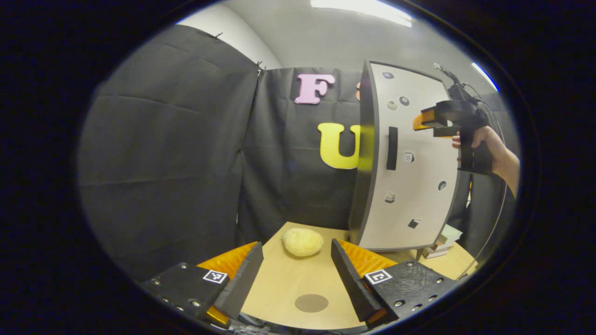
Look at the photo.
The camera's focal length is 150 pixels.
The vector from pixel (270, 206) to the desk at pixel (288, 279) has a length of 25.7 inches.
Of pixel (332, 276) and pixel (249, 239), nearest the camera position is pixel (332, 276).
Of the two, pixel (278, 259) and the desk at pixel (288, 279), the one nearest the camera is the desk at pixel (288, 279).
The depth at pixel (262, 210) is 41.7 inches.
Pixel (270, 206) appears at a camera distance of 41.3 inches.
Pixel (314, 175) is more remote from the camera than pixel (423, 175) by 21.5 inches.
As the crow flies, pixel (314, 175) to pixel (249, 239) is 33.2 inches.
